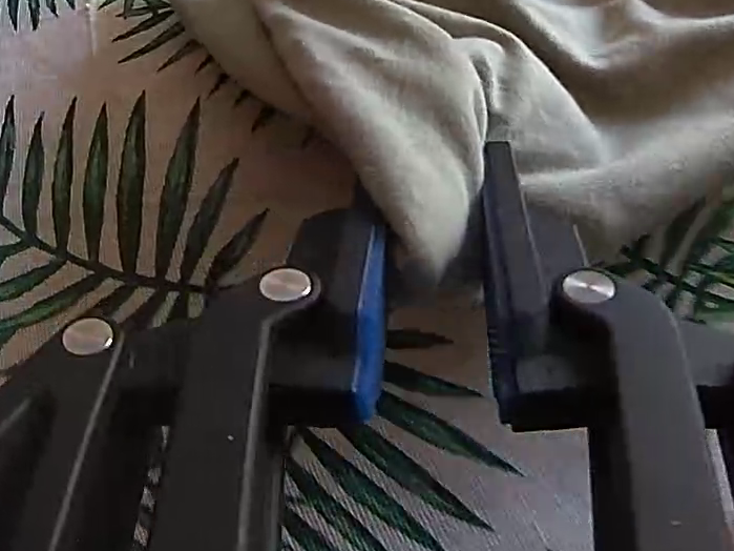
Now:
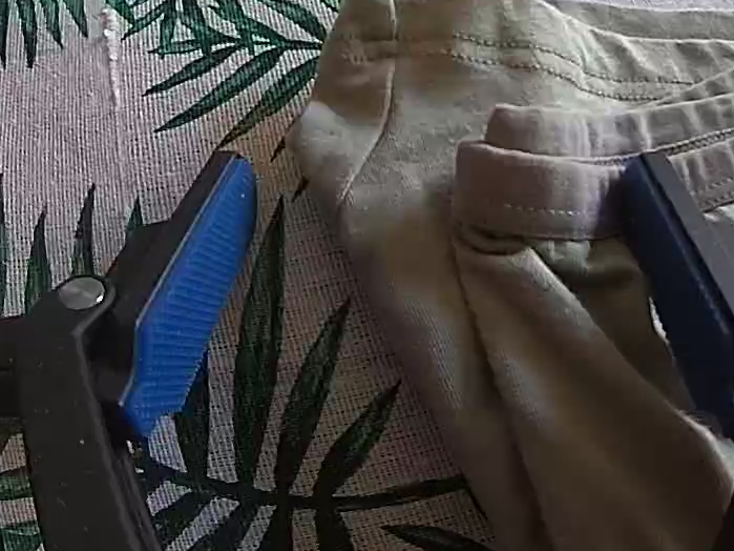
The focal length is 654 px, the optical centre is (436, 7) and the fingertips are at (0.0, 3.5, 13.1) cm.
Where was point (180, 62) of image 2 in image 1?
[137, 21]
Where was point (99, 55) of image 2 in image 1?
[82, 19]
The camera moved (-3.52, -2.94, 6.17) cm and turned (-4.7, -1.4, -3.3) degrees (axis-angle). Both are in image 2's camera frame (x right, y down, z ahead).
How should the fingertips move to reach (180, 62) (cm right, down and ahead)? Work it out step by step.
Same point in image 1: (137, 21)
Lens distortion: significant, but it mostly cancels in the depth
Without the rotation = (137, 21) rotated by (4.7, 1.4, 3.3) degrees = (157, -49)
Disparity in y = -49 - 62 = -111 px
Pixels from centre = -49 - 7 = -56 px
Depth = (focal length * move down - pixels from centre * move ahead) / disparity = (654 * (-2.94) - (-56) * 6.17) / (-111) = (-1922.76 - (-345.52)) / (-111) = -1577.24 / (-111) = 14.2 cm
Right of the camera ≈ -5.9 cm
Down from the camera ≈ 1.3 cm
From the fingertips = (right, down, depth) - fingertips = (-5.9, 1.3, 14.2) - (0.0, 3.5, 13.1) = (-5.9, -2.2, 1.1) cm
Between the fingers? no
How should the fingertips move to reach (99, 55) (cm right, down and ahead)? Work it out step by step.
Same point in image 1: (82, 19)
Lens distortion: significant, but it mostly cancels in the depth
Without the rotation = (82, 19) rotated by (4.7, 1.4, 3.3) degrees = (103, -54)
Disparity in y = -54 - 55 = -109 px
Pixels from centre = -54 - 7 = -61 px
Depth = (focal length * move down - pixels from centre * move ahead) / disparity = (654 * (-2.94) - (-61) * 6.17) / (-109) = (-1922.76 - (-376.37)) / (-109) = -1546.39 / (-109) = 14.2 cm
Right of the camera ≈ -8.1 cm
Down from the camera ≈ 1.1 cm
From the fingertips = (right, down, depth) - fingertips = (-8.1, 1.1, 14.2) - (0.0, 3.5, 13.1) = (-8.1, -2.4, 1.1) cm
Between the fingers? no
